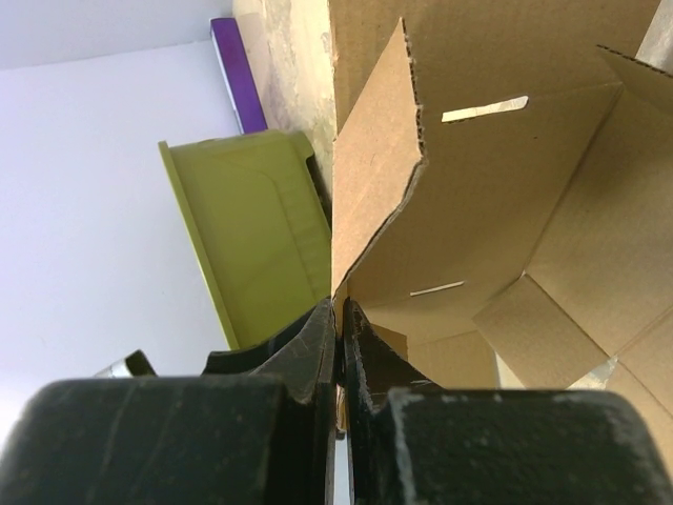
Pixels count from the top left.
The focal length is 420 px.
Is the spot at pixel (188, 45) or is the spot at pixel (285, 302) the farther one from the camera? The spot at pixel (188, 45).
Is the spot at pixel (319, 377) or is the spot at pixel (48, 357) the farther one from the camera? The spot at pixel (48, 357).
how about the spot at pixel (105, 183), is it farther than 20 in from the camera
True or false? True.
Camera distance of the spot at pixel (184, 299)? 26.7 in.
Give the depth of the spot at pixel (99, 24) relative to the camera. 23.3 in.
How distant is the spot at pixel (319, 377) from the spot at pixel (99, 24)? 28.2 in.
